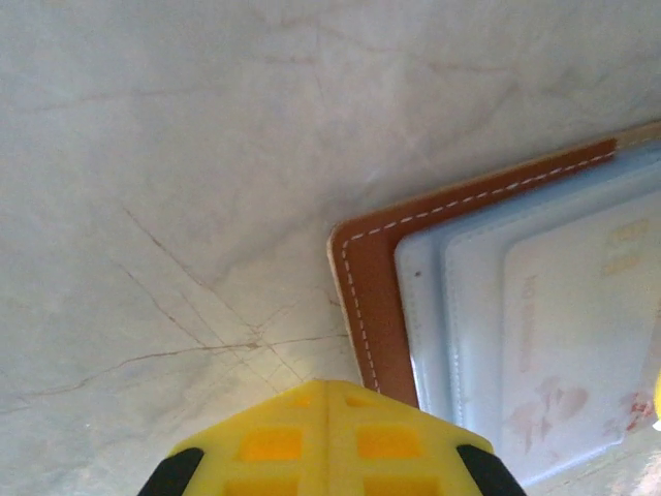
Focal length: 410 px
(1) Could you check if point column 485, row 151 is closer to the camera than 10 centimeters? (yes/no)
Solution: yes
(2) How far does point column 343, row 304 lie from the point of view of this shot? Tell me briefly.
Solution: Roughly 8.4 centimeters.
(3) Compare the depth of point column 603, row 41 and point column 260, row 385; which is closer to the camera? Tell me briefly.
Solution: That would be point column 603, row 41.
